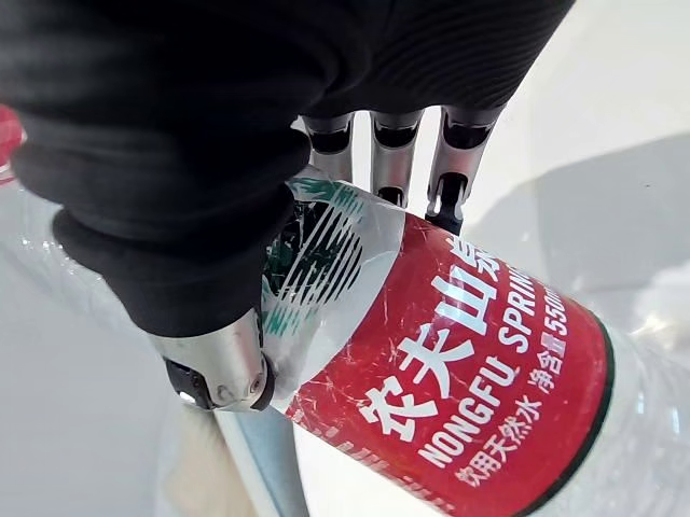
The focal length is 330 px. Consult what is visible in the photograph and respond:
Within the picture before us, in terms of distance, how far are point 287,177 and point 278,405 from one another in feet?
0.20

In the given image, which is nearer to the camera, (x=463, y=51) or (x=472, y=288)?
(x=463, y=51)

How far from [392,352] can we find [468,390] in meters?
0.02

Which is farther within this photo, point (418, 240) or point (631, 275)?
point (631, 275)

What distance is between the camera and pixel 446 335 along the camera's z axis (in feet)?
0.25

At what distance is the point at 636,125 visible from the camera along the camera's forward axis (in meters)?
0.15

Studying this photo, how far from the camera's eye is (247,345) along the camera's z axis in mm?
70

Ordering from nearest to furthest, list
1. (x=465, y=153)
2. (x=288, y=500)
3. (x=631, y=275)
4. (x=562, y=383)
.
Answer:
(x=562, y=383) < (x=465, y=153) < (x=631, y=275) < (x=288, y=500)

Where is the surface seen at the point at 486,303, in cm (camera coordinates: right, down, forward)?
(3.7, 0.8, 8.0)

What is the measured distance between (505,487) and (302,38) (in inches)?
3.97

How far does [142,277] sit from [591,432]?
10.0 cm

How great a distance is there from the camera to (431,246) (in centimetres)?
8.6

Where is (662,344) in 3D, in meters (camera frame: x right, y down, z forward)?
(0.142, 0.033, 0.141)

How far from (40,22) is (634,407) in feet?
0.42

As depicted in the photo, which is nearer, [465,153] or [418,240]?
[418,240]

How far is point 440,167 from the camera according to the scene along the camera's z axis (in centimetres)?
12.9

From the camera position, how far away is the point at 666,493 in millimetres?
74

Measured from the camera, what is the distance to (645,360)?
0.09m

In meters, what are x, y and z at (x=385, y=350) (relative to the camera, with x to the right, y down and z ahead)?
(0.011, 0.019, 0.077)

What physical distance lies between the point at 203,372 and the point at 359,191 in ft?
0.20

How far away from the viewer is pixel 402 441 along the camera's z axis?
8.0 centimetres

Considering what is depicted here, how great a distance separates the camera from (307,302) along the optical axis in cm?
8.1

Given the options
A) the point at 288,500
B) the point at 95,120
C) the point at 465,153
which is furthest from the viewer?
the point at 288,500
